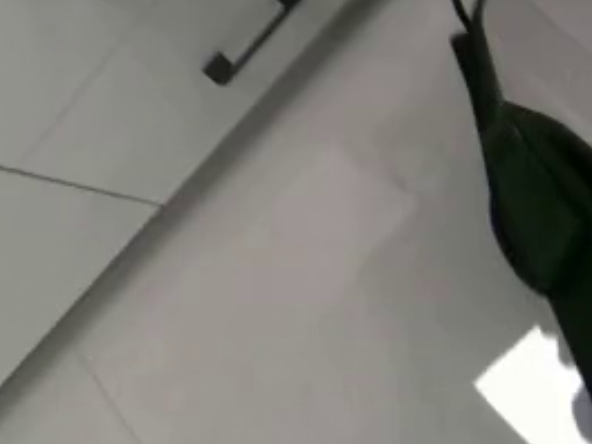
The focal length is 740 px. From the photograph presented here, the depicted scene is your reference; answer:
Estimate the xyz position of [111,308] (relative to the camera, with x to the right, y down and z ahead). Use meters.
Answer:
(-0.176, 0.083, 0.690)

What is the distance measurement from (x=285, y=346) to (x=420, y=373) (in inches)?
5.10

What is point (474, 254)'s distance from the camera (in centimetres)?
71.1

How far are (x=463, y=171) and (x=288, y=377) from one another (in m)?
0.26

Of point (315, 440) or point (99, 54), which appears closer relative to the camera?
point (99, 54)

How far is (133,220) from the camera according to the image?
0.60 metres

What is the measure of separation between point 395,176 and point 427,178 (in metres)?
0.03

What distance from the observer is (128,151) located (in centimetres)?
52.7

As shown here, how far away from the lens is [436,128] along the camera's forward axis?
0.73 meters

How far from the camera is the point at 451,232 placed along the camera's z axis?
2.354 ft

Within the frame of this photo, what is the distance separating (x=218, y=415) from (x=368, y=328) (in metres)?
0.18

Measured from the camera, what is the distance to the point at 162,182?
0.59 m

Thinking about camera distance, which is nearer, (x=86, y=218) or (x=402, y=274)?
(x=86, y=218)

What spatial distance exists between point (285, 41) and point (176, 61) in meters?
0.10

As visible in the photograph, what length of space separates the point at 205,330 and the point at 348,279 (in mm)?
162

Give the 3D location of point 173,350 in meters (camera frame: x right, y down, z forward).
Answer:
(-0.131, 0.138, 0.784)

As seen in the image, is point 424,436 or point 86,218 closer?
point 86,218

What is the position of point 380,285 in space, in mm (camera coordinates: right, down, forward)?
(76, 60, 732)

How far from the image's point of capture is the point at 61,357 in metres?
0.70

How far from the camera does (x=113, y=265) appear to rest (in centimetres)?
63.3

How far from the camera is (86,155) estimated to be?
0.50 m
